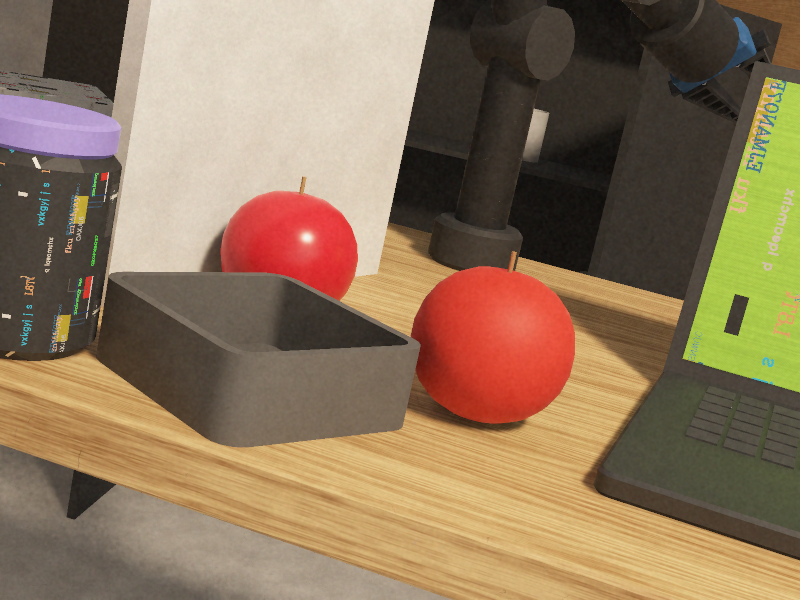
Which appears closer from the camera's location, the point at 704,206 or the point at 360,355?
the point at 360,355

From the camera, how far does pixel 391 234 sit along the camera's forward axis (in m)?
1.039

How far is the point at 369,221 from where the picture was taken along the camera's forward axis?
2.801 feet

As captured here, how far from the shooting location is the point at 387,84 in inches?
32.34

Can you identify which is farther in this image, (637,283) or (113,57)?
(113,57)

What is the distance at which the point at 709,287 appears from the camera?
0.738 meters

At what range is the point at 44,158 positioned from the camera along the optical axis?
0.535 m

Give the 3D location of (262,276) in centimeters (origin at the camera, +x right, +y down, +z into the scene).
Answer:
(-7.1, -1.2, 63.8)

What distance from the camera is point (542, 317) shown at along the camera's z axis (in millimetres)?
580

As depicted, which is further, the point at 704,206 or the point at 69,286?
the point at 704,206

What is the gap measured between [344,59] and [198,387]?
0.321 meters

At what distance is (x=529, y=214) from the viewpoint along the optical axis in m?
2.310

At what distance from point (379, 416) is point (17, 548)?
138.3 cm

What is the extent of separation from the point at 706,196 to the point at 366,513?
1.554 meters

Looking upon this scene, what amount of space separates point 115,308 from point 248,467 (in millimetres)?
116

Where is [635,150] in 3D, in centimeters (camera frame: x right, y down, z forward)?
(32.4, -20.6, 169.2)

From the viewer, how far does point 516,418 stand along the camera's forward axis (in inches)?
23.45
